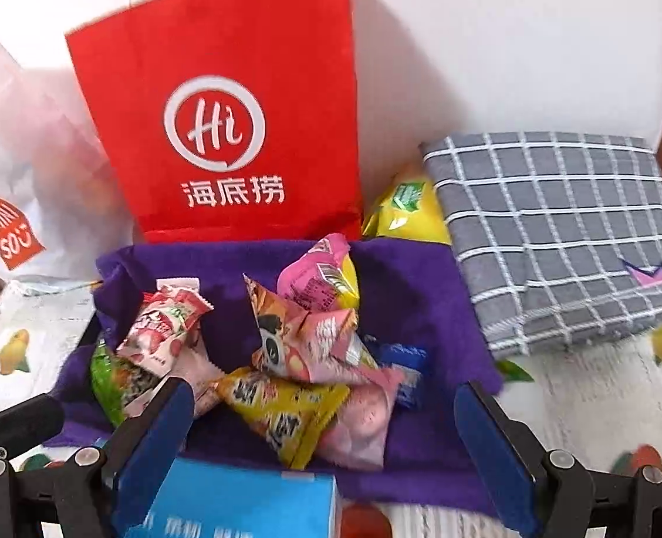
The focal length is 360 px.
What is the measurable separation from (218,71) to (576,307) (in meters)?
0.347

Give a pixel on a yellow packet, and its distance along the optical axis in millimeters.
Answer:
(283, 407), 210 millimeters

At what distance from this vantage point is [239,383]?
213 mm

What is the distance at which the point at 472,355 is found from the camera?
0.783 ft

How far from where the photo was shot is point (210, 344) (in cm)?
29.7

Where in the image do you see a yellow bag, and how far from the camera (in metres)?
[405, 208], 0.342 metres

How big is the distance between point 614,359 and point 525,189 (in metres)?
0.194

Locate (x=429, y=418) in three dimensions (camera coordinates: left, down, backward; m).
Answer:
(-0.072, 0.107, -0.239)

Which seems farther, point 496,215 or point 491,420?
point 496,215

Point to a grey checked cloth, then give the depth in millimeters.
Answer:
(552, 238), 307 millimeters

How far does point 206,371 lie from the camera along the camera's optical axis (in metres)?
0.249

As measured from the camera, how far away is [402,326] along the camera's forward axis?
0.299 meters

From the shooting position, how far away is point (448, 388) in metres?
0.244

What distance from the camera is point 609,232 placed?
0.311m

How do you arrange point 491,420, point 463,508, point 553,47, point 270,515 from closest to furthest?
1. point 491,420
2. point 270,515
3. point 463,508
4. point 553,47

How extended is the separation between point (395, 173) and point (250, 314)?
0.759 feet

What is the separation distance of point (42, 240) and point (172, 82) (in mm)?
218

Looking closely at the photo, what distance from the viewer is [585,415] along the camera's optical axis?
0.734 ft

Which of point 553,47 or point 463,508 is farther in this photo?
point 553,47

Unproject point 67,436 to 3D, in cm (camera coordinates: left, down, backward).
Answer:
(21.1, 13.2, -20.9)
